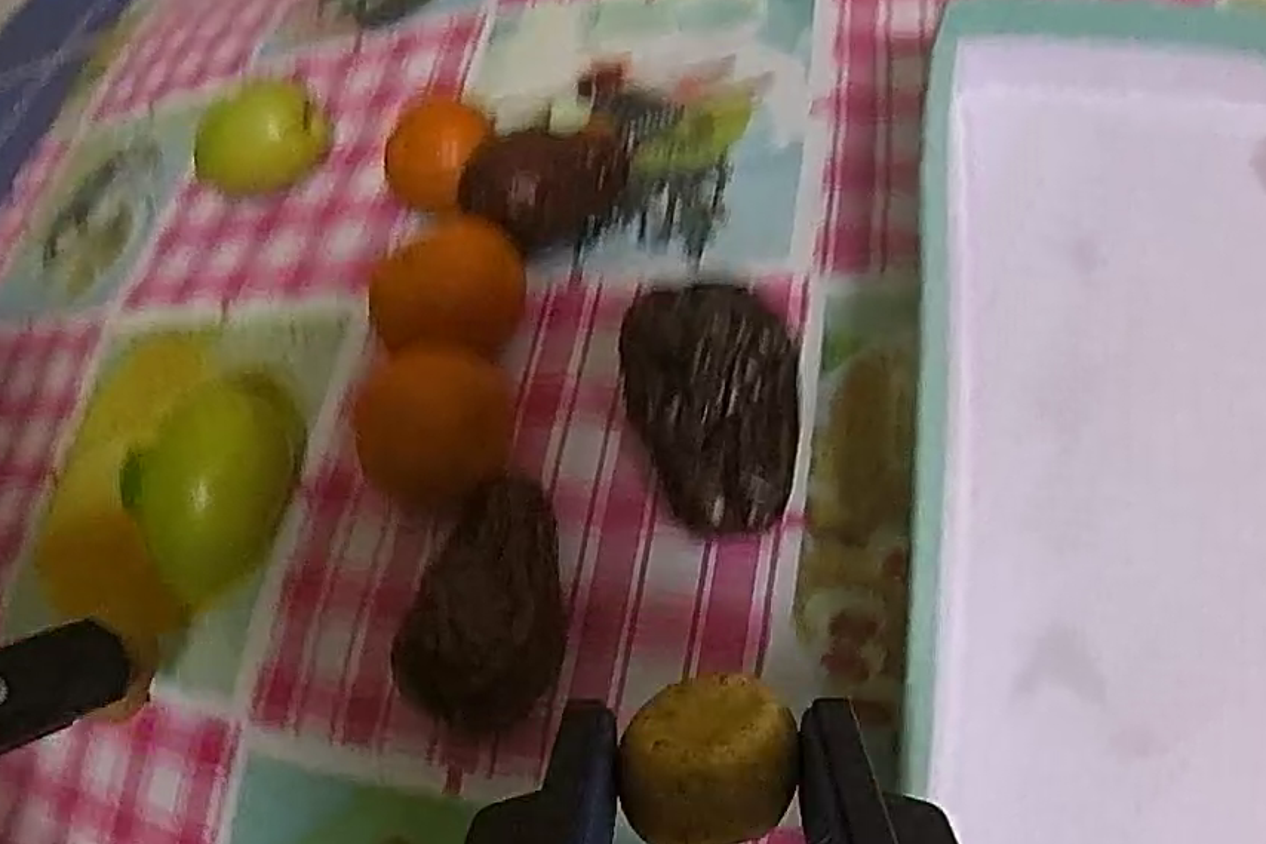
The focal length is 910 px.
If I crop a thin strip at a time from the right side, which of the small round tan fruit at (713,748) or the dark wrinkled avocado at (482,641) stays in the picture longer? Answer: the dark wrinkled avocado
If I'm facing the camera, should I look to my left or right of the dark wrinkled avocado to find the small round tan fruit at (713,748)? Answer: left
